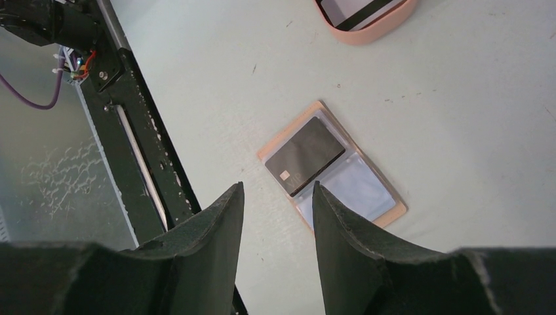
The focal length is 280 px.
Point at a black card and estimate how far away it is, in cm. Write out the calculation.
Position in the image: (313, 149)
Edge pixels: (277, 180), (330, 133)
Size in pixels = sqrt((330 - 277)^2 + (180 - 133)^2) = 71 px
Actual size: about 8.4 cm
Depth = focal length * actual size / size in pixels = 280 * 8.4 / 71 = 33.1 cm
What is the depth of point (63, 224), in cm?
52.0
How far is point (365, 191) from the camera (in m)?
0.305
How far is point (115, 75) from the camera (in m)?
0.463
